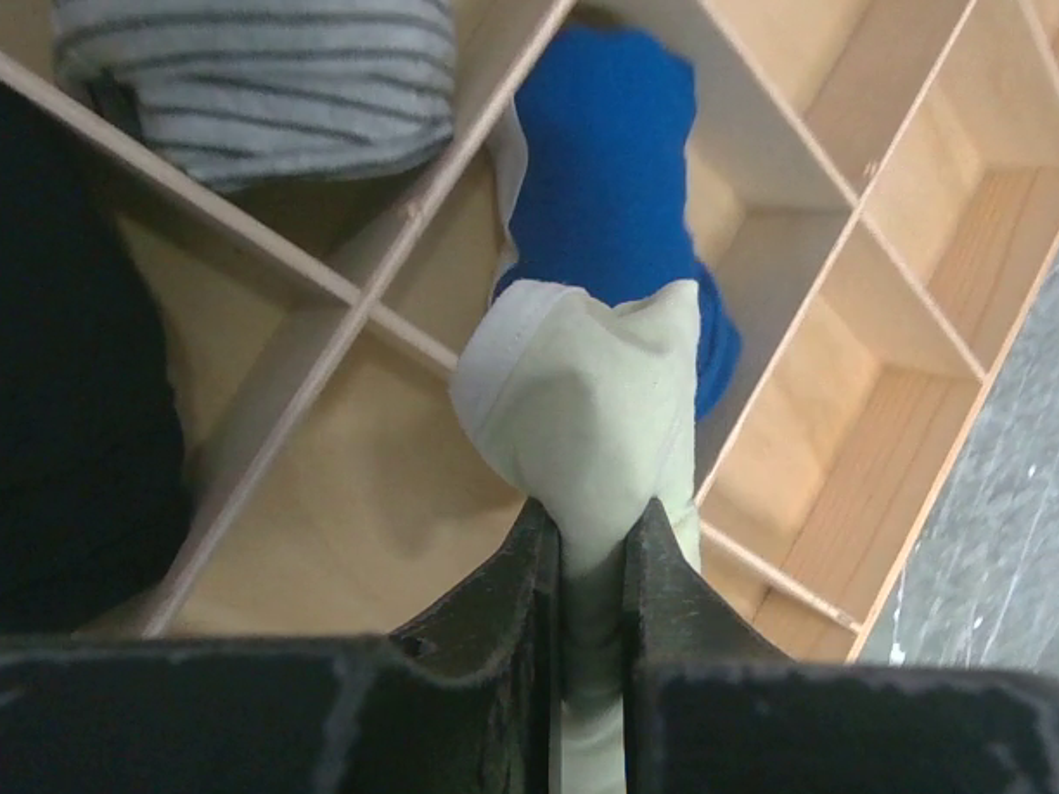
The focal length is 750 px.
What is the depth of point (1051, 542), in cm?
47.6
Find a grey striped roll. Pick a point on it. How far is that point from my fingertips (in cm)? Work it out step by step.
Where the fingertips would meet: pixel (605, 507), depth ≈ 14.9 cm
Grey striped roll: pixel (284, 87), depth ≈ 13.0 cm
Forward = object depth - fingertip depth = 13.0 - 14.9 = -1.9 cm
Right of the fingertips ≈ -5.6 cm
Down from the fingertips ≈ -7.6 cm
Total distance = sqrt(forward^2 + right^2 + down^2) = sqrt((-1.9)^2 + (-5.6)^2 + (-7.6)^2) = 9.6 cm
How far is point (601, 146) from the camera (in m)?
0.179
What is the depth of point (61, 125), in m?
0.123
